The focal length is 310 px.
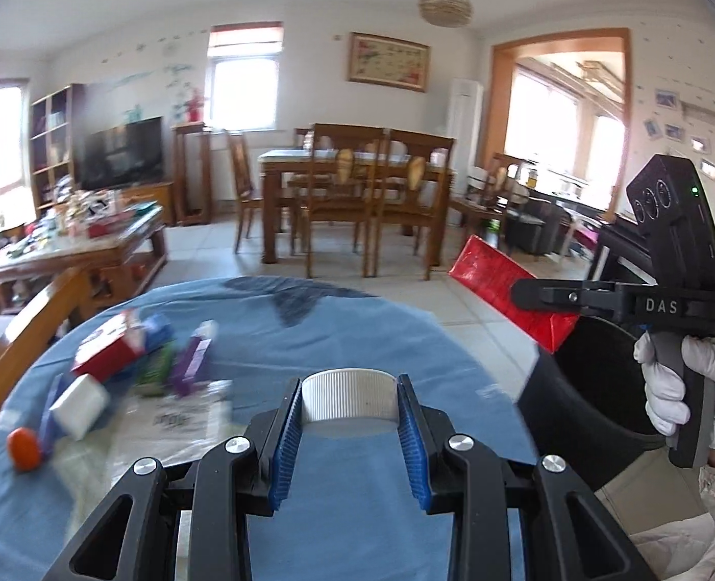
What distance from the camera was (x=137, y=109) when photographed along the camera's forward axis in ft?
8.893

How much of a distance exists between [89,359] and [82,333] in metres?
0.136

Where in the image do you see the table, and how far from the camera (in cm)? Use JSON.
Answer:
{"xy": [357, 529], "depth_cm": 17.4}

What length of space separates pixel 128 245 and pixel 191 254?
2.785 feet

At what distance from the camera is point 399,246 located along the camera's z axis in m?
2.884

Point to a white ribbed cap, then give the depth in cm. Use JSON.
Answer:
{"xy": [349, 394], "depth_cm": 10.2}

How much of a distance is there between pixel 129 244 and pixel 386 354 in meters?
1.929

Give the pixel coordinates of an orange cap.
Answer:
(24, 448)

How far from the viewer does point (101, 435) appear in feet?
0.645

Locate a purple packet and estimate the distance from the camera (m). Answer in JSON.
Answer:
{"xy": [192, 366], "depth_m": 0.284}

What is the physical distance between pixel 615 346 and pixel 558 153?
4.729 metres

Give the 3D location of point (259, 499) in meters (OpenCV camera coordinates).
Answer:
(-0.024, 0.052, 0.064)

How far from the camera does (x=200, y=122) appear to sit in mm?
2699

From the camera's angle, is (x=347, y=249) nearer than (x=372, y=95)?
Yes

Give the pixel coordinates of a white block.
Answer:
(80,410)

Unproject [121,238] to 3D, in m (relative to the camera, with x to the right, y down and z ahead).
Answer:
(-1.406, -0.336, 1.486)

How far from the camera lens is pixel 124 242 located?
59.22 inches

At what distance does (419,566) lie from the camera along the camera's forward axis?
147 mm

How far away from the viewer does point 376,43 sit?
298.0 centimetres

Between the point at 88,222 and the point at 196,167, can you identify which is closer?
the point at 88,222

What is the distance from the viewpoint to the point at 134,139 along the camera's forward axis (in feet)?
8.621

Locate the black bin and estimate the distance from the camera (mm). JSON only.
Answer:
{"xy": [587, 376], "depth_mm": 453}
